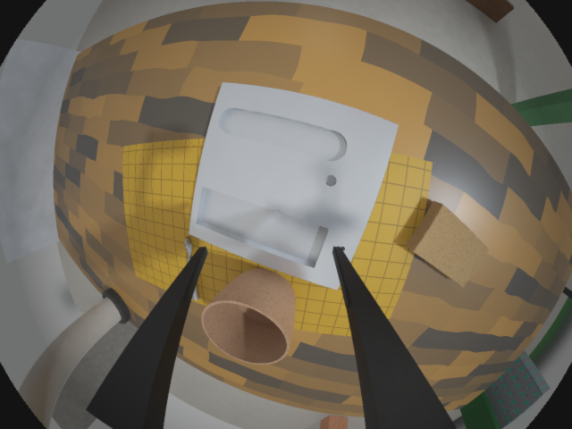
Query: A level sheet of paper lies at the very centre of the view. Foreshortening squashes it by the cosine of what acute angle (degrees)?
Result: 17
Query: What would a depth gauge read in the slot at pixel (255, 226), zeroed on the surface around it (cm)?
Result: 1.0
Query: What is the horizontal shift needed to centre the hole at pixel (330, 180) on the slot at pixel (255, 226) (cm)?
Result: 8.0
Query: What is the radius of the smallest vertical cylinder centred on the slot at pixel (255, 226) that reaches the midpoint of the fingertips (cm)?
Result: 3.1
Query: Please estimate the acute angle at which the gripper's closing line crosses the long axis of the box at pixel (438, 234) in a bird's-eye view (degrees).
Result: 29
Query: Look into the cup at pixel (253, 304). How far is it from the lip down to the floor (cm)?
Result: 6.0
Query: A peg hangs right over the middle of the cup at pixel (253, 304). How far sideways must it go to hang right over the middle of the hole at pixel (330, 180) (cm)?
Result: 14.7
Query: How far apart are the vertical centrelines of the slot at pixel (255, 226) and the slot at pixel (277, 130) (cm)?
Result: 8.9
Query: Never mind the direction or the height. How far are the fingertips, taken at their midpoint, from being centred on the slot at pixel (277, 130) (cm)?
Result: 8.1
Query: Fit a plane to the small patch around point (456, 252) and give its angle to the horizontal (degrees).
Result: 0
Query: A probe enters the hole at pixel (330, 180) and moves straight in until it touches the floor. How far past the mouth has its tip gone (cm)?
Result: 0.9
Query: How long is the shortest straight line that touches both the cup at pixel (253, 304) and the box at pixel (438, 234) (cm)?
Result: 12.4
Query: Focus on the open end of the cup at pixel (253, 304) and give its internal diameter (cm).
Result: 8.0
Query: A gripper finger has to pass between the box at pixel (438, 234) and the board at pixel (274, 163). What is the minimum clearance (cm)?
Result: 5.1
